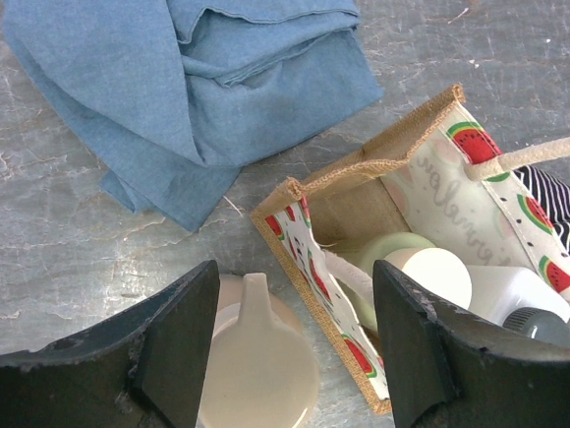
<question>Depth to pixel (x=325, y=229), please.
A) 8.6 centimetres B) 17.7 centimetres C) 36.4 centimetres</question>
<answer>C</answer>
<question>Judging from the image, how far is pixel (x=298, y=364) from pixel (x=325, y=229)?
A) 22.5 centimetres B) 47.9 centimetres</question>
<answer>A</answer>
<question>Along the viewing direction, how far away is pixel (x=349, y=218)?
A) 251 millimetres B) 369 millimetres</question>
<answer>B</answer>
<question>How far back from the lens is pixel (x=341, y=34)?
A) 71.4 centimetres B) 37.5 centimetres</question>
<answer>B</answer>
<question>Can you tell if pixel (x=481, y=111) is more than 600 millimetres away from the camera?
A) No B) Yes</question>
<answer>A</answer>
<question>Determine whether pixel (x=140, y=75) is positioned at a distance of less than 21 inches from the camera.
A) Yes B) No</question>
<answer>A</answer>
